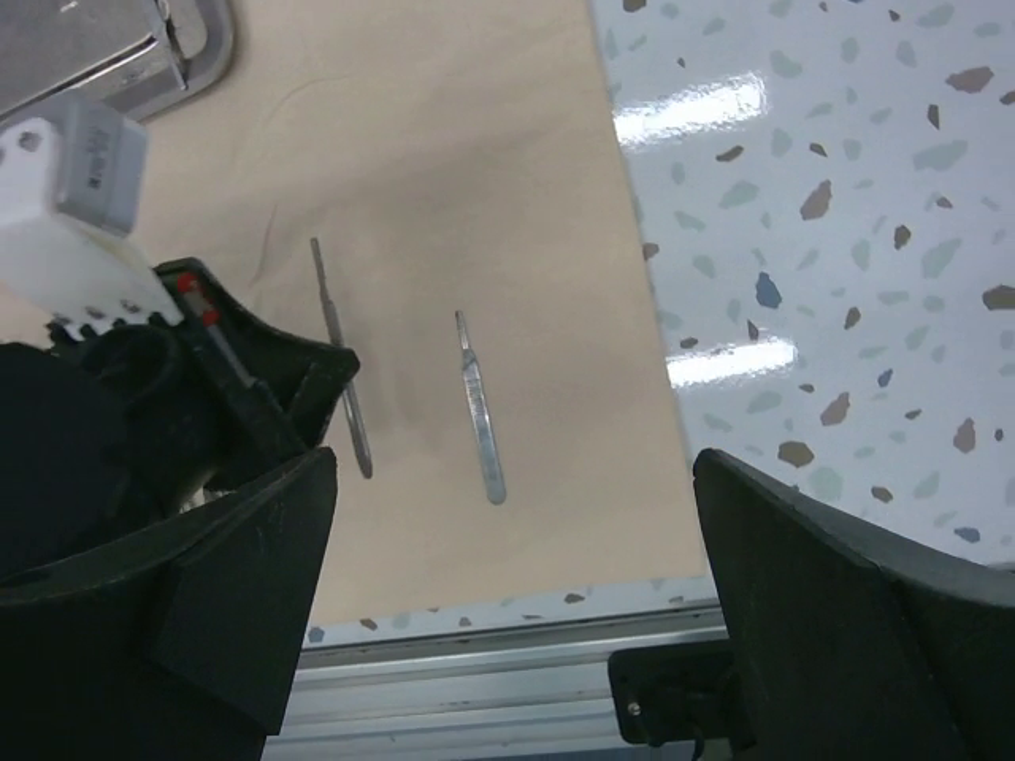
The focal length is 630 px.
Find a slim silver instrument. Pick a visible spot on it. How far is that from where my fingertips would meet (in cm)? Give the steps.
Where the fingertips would meet: at (514, 465), depth ≈ 14.9 cm
Slim silver instrument: at (470, 365), depth ≈ 38.1 cm
Forward = object depth - fingertip depth = 38.1 - 14.9 = 23.2 cm
Right of the fingertips ≈ -2.9 cm
Down from the fingertips ≈ -3.3 cm
Distance = √(forward² + right² + down²) = √(23.2² + (-2.9)² + (-3.3)²) = 23.6 cm
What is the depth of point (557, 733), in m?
0.44
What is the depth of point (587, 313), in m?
0.36
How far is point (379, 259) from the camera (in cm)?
37.1
